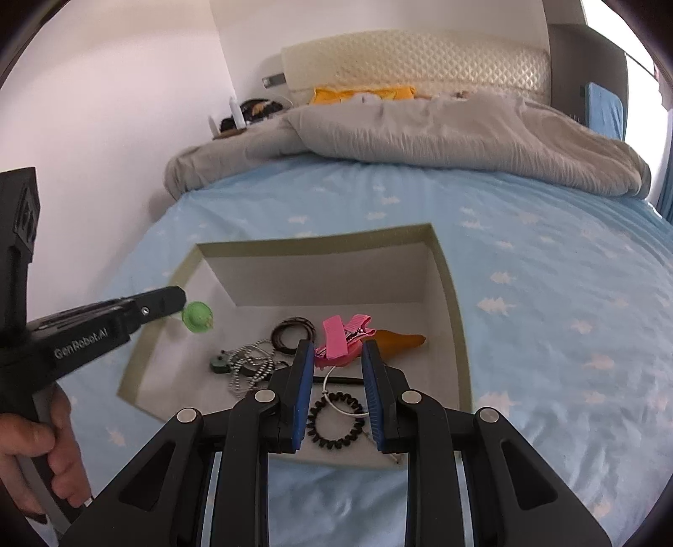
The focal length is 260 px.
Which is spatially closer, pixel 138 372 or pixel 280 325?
pixel 138 372

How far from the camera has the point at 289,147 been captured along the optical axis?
0.599 meters

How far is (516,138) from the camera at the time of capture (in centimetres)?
41.2

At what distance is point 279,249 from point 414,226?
0.394 ft

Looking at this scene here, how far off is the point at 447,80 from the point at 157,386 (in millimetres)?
1737

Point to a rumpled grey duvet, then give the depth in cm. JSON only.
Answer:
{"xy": [442, 135], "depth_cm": 48.0}

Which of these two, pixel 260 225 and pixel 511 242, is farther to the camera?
pixel 260 225

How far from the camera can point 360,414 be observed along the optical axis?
203 millimetres

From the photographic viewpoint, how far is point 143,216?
0.969 m

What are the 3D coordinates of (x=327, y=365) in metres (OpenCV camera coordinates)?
(-0.003, 0.041, 0.122)

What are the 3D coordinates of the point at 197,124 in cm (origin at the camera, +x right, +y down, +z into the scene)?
(-82.5, -94.4, 119.8)

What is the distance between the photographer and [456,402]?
124 millimetres

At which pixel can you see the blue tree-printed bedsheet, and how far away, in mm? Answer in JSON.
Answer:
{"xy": [547, 261], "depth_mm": 273}

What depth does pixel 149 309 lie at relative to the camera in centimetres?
13.2

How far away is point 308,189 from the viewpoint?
0.526 meters

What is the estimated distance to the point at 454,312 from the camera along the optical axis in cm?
14.8

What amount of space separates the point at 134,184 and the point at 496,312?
137.9cm

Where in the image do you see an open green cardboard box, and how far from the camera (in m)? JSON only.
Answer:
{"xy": [450, 290], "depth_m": 0.158}

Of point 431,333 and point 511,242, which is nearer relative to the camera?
point 431,333

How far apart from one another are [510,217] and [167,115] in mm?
1555
